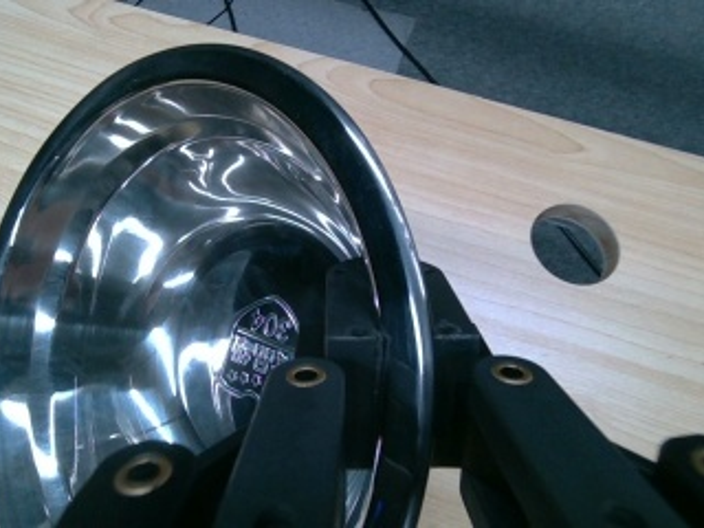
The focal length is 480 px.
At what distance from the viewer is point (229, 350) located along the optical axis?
156 mm

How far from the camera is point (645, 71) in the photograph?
49.38 inches

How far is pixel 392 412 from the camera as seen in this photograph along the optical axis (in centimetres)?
7.5

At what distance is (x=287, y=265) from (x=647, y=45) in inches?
60.00

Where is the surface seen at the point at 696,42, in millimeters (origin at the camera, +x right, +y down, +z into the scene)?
(930, -599, 1302)

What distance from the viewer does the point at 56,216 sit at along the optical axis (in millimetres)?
147

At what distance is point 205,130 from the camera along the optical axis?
0.436 ft

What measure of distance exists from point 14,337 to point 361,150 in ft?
0.426

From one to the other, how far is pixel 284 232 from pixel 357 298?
66mm

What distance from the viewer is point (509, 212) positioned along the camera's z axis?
0.274m

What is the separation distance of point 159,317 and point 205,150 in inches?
2.41

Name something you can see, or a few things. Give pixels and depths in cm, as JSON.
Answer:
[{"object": "bowl", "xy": [150, 287], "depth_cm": 16.3}]

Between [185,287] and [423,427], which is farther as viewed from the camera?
[185,287]

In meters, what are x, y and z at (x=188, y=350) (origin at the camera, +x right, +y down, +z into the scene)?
(-0.056, 0.030, 0.162)

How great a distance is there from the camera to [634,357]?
9.68 inches

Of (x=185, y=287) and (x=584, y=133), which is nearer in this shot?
(x=185, y=287)

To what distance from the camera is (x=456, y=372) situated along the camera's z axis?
7.7 centimetres

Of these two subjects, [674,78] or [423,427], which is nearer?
[423,427]
